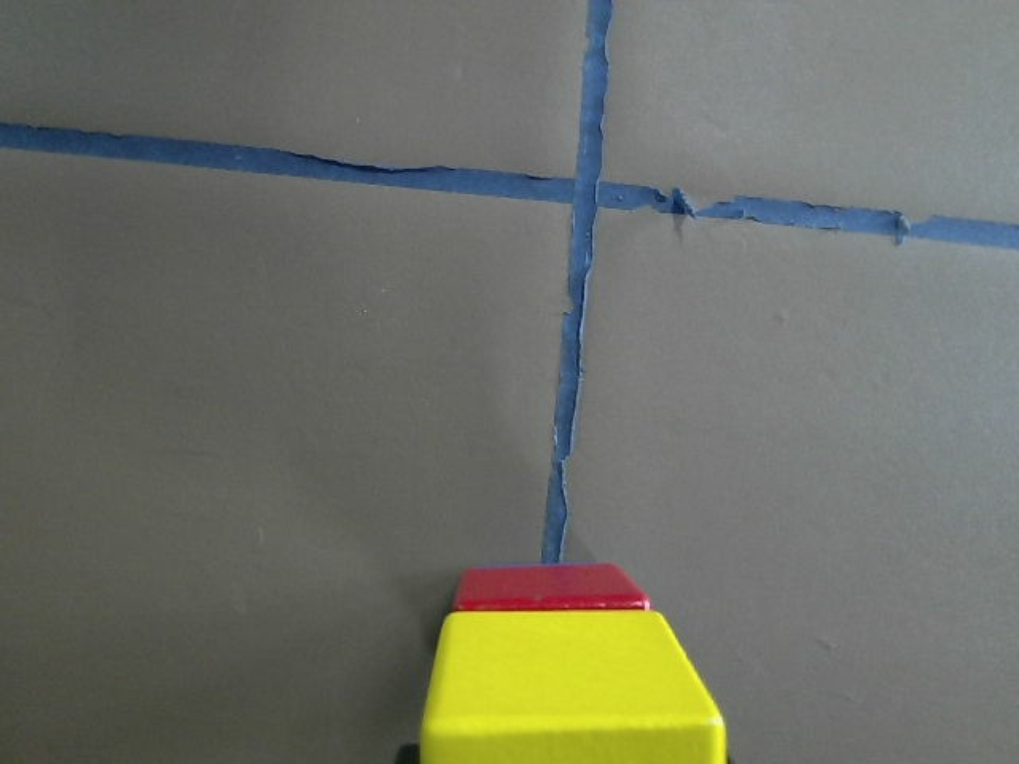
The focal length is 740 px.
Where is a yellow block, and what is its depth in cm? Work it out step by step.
Pixel: (497, 680)
Edge pixels: (430, 686), (704, 686)
Apparent span = 704 − 430 = 274 px
True span ≈ 5.9 cm
Depth = focal length × true span / apparent span = 740 × 5.9 / 274 = 15.9 cm
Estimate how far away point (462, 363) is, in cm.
28.3
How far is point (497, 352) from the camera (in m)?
0.284
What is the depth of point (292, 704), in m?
0.274
